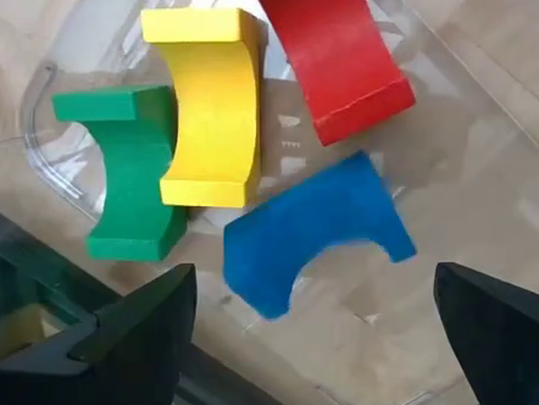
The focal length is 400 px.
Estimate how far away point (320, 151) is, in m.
0.158
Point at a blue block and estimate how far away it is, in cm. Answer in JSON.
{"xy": [335, 210], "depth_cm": 13.6}
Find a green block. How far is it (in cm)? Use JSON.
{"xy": [127, 115], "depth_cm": 12.9}
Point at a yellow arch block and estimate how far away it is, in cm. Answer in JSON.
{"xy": [205, 39], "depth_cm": 11.7}
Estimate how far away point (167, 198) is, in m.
0.138
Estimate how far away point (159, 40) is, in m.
0.118
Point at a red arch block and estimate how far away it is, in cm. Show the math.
Pixel: (351, 78)
Endpoints: (294, 68), (376, 31)
Size in pixels = sqrt((376 - 294)**2 + (68 - 31)**2) = 90 px
Actual size ~ 2.7 cm
Distance from the camera = focal length * actual size / size in pixels = 400 * 2.7 / 90 = 12.0 cm
